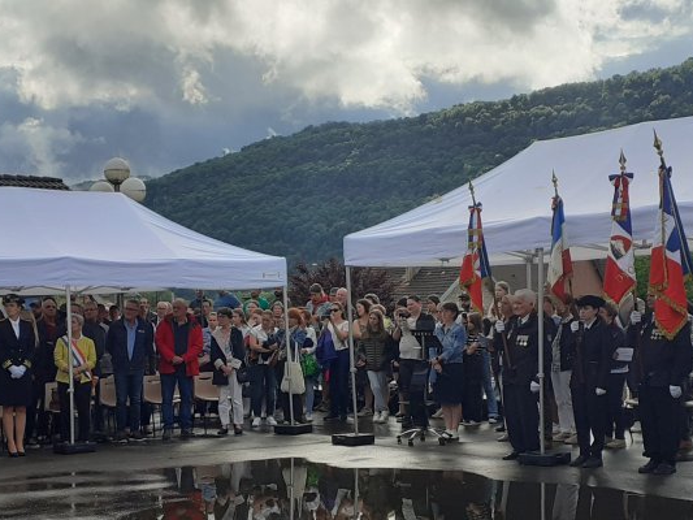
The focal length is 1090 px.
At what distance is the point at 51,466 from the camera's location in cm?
1360

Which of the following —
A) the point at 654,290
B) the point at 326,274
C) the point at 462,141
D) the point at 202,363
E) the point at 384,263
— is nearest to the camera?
the point at 654,290

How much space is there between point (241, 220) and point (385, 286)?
15.6 meters

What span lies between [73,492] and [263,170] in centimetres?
4903

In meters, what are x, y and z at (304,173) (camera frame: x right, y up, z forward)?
(-2.23, 4.64, 58.46)

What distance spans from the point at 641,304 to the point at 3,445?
9171 millimetres

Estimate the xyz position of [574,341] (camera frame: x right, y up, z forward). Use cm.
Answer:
(263, -94, 1251)

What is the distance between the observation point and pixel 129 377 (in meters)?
16.2

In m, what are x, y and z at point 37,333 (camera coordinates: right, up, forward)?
(-4.38, -1.04, 15.52)

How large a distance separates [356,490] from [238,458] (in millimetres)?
3200

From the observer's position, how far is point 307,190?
5614 centimetres

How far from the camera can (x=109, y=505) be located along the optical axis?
10.5 meters

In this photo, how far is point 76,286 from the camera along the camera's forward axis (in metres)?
15.7

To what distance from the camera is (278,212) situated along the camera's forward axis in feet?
175

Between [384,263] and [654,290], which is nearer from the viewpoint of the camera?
[654,290]

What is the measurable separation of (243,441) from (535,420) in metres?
4.86

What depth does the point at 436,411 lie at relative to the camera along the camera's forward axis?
17.8 metres

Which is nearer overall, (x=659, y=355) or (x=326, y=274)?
(x=659, y=355)

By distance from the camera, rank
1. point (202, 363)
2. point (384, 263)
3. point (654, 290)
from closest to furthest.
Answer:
point (654, 290)
point (384, 263)
point (202, 363)

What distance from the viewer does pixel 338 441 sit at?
14.7 m

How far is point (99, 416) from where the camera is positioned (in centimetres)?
1683

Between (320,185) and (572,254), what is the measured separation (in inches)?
1578
